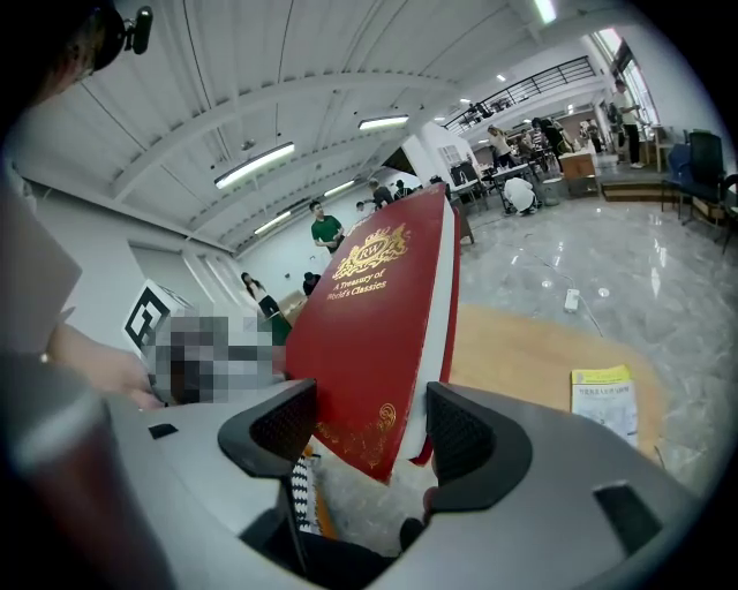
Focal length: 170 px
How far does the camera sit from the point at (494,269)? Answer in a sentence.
In camera coordinates, the point at (494,269) has a depth of 163.4 centimeters.
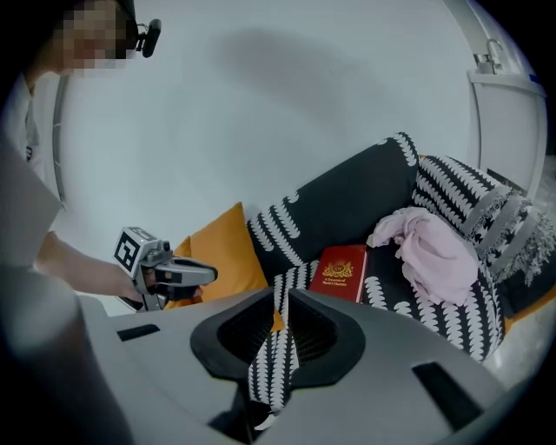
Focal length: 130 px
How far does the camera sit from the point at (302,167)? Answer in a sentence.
In camera coordinates, the point at (302,167) has a depth of 46.2 centimeters.
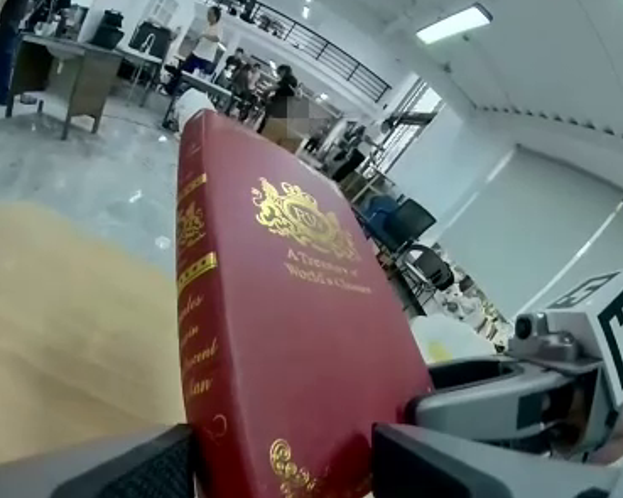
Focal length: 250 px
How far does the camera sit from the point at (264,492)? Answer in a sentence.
In camera coordinates, the point at (264,492) has a depth of 4.8 centimeters.
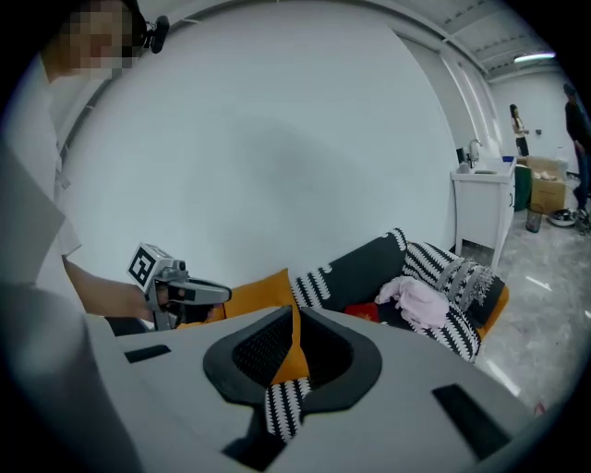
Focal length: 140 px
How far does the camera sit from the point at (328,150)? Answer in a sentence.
In camera coordinates, the point at (328,150) has a depth of 61.3 centimeters.
